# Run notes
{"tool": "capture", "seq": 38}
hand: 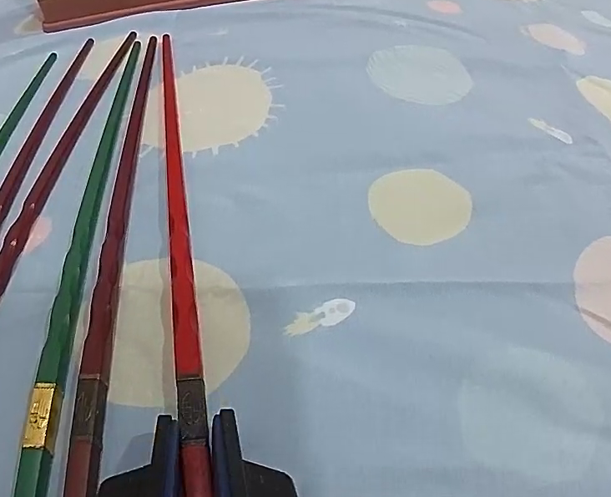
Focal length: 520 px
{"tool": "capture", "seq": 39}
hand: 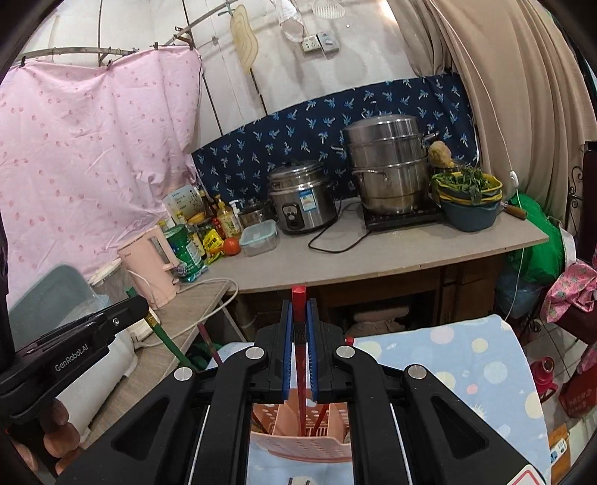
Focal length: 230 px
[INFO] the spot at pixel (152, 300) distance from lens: 637 mm
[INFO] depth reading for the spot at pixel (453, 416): 44 mm
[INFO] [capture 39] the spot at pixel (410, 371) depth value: 64 mm
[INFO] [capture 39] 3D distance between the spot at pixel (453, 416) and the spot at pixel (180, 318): 671 mm
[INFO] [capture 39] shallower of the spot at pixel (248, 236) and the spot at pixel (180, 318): the spot at pixel (180, 318)
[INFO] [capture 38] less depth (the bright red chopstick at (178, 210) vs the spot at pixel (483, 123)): the bright red chopstick at (178, 210)
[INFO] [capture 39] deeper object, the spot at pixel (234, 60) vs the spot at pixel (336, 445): the spot at pixel (234, 60)
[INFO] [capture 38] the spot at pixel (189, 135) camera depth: 199 mm
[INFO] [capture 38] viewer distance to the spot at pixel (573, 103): 210 mm
